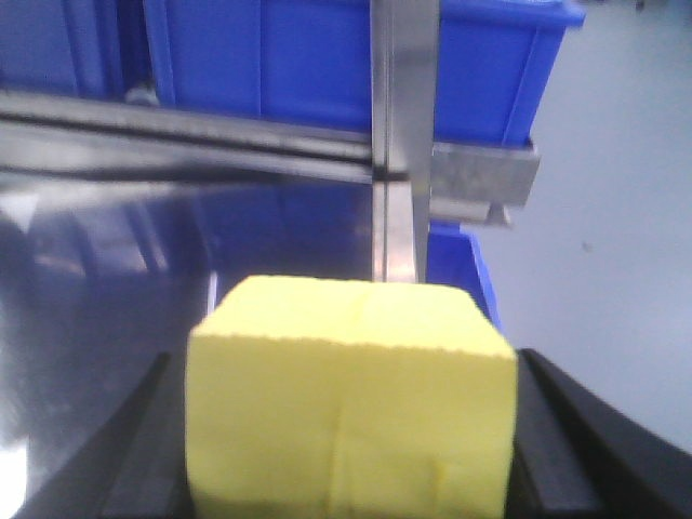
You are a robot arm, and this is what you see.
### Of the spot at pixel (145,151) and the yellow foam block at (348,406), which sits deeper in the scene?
the spot at pixel (145,151)

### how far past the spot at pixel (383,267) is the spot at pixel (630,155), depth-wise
62.0 inches

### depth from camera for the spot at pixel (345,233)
19.0 inches

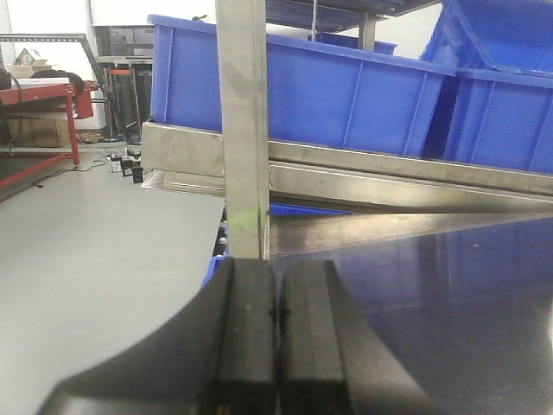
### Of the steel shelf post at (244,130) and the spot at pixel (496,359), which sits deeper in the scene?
the steel shelf post at (244,130)

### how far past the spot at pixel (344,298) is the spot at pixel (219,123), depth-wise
22.3 inches

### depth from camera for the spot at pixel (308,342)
3.2 inches

